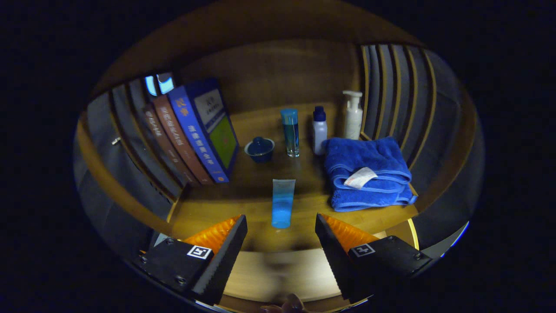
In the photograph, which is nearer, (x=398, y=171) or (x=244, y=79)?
(x=398, y=171)

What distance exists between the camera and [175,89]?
157 mm

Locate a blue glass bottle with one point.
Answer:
(291, 131)

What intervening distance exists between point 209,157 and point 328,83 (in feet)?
1.132

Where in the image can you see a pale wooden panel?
(278, 271)

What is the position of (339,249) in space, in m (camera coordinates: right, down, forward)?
(0.040, 0.069, 0.074)

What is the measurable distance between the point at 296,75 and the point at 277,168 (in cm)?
26.6

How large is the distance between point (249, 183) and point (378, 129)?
342mm

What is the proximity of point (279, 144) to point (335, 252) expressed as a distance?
0.346 m

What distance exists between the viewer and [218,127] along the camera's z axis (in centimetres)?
28.9

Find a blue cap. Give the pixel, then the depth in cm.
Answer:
[319, 114], 27.3 cm

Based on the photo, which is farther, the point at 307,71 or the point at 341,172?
the point at 307,71

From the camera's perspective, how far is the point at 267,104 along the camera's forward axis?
13.41 inches

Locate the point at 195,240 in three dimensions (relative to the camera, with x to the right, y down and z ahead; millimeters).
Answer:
(-67, 70, 80)

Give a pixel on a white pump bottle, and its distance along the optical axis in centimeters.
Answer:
(352,114), 27.2 centimeters

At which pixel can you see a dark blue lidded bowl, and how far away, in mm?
(259, 149), 333 mm

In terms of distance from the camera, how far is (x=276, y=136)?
0.406m

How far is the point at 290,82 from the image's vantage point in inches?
11.85

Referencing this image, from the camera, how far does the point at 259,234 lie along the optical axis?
199 millimetres

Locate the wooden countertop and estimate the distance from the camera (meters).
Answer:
(208, 208), 0.244 meters

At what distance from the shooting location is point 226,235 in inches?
3.82

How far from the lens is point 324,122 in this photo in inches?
11.16
